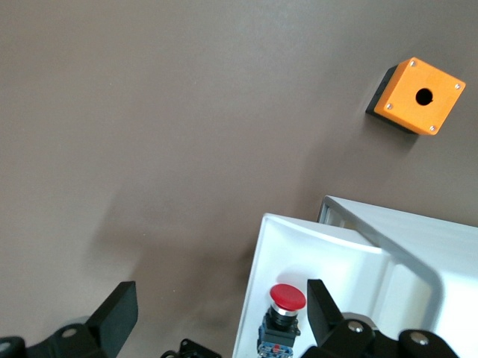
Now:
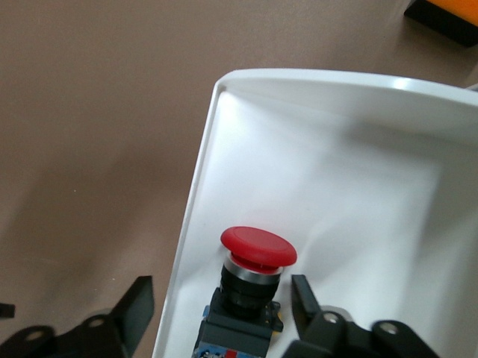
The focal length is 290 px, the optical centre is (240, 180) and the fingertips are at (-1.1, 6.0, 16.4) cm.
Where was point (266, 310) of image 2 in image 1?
[292, 325]
